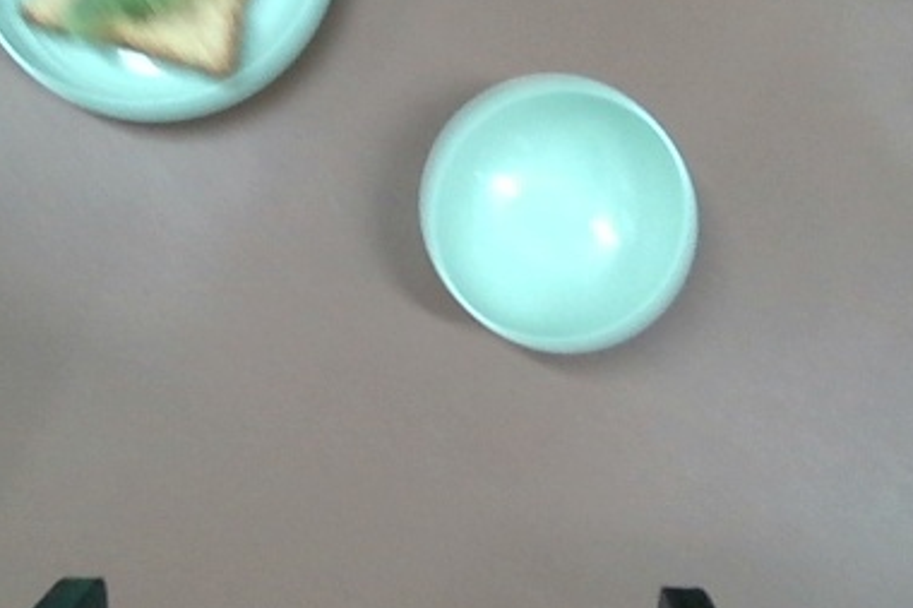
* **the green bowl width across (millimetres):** 142
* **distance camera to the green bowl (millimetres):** 510
